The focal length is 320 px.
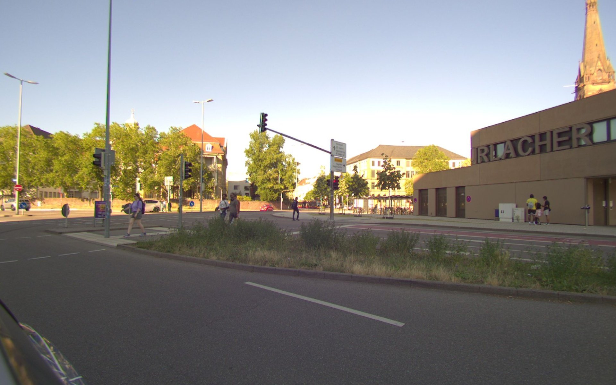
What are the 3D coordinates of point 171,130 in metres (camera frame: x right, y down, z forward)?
(-30.36, -13.66, 73.50)

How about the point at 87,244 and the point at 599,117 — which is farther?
the point at 599,117

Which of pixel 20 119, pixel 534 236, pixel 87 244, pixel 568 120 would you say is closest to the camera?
pixel 87 244

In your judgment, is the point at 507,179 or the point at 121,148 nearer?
the point at 507,179

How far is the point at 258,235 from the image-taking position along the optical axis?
10047 millimetres

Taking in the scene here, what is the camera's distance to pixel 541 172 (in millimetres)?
21793

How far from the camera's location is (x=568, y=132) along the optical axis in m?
20.3

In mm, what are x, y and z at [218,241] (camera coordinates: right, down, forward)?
(-2622, 1491, 9855)

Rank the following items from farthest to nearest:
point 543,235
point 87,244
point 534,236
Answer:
point 543,235 → point 534,236 → point 87,244

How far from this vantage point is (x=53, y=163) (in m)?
76.9

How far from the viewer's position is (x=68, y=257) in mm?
8347

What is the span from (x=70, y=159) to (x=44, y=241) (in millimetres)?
71277

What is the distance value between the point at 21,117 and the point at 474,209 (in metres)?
41.8

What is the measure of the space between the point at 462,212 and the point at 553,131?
1039 cm

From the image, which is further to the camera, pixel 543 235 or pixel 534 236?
pixel 543 235

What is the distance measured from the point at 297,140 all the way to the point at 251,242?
42.7ft

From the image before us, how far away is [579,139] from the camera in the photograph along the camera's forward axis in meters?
19.5

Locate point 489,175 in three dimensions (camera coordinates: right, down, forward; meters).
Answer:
(15.17, -1.24, 26.13)

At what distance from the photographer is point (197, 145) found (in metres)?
76.6

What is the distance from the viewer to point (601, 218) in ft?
63.0

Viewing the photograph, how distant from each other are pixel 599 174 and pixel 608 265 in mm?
17401

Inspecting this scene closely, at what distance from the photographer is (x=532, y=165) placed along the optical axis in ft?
73.6

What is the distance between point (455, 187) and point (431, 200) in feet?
12.7
